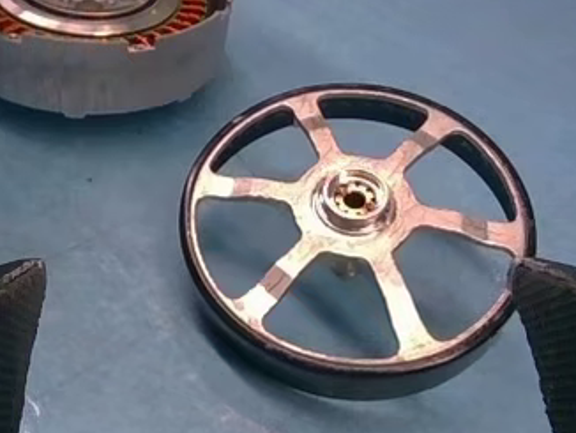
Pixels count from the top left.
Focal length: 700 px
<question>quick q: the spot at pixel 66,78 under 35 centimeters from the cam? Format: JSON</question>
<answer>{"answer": true}</answer>
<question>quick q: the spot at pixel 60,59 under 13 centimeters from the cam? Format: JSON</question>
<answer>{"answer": false}</answer>
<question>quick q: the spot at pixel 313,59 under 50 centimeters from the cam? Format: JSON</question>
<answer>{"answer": true}</answer>
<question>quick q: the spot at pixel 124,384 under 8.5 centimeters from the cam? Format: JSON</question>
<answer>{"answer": false}</answer>
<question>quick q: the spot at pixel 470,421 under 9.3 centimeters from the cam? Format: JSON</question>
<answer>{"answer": false}</answer>
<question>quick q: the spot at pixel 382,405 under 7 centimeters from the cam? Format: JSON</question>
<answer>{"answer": false}</answer>
